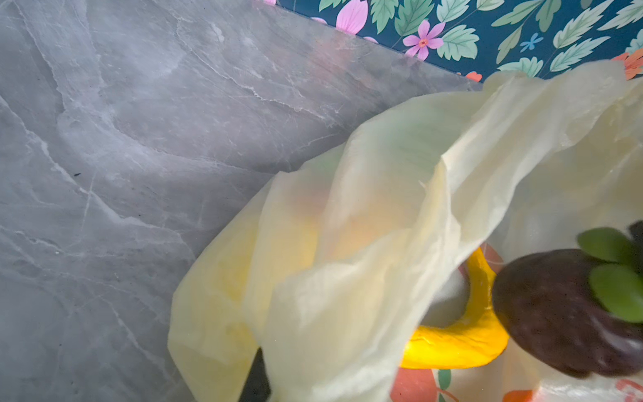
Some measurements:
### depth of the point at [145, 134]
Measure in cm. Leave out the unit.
19.1

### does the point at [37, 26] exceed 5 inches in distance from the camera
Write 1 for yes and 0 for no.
1

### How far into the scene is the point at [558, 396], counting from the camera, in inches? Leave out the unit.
7.1

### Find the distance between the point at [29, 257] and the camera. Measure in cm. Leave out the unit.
13.1

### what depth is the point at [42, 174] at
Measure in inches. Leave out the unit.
5.9

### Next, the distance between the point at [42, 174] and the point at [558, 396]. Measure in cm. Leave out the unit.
32.9

